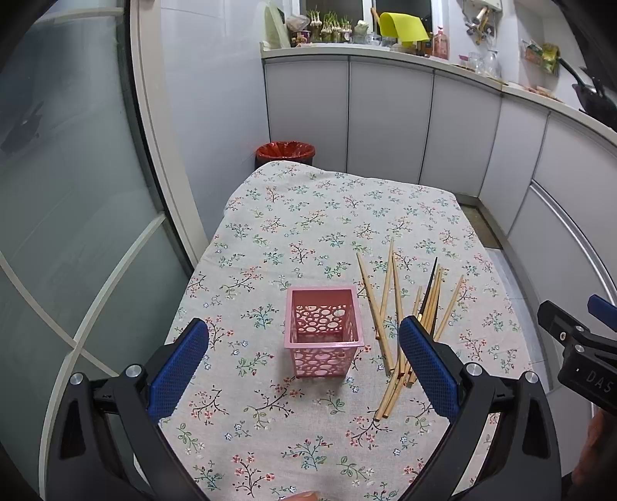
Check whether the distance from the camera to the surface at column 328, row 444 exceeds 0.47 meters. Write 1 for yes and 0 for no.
0
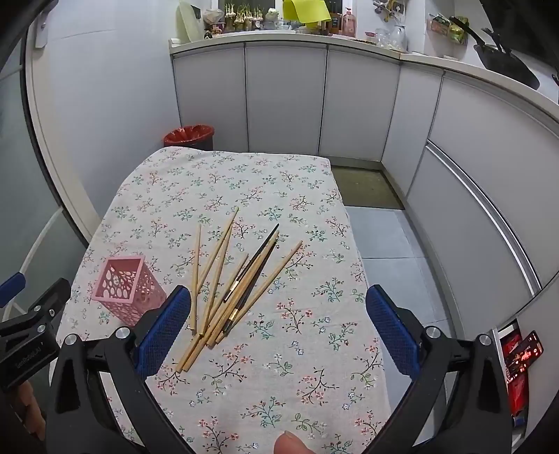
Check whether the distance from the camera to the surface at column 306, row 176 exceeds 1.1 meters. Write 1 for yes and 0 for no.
0
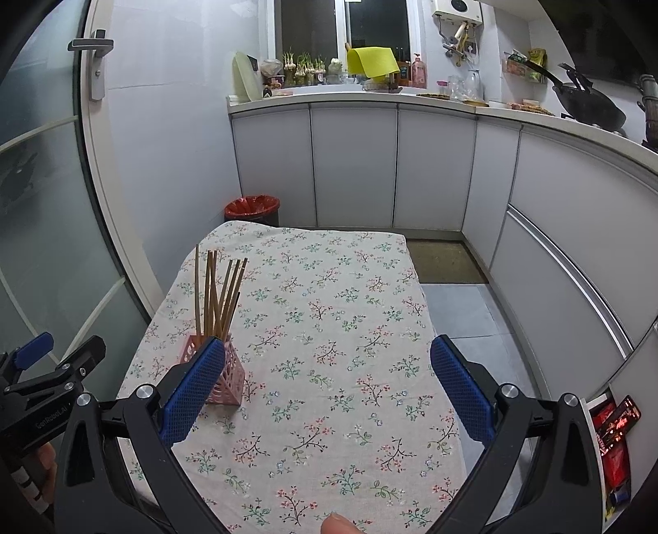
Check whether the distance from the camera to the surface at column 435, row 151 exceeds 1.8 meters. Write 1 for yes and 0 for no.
0
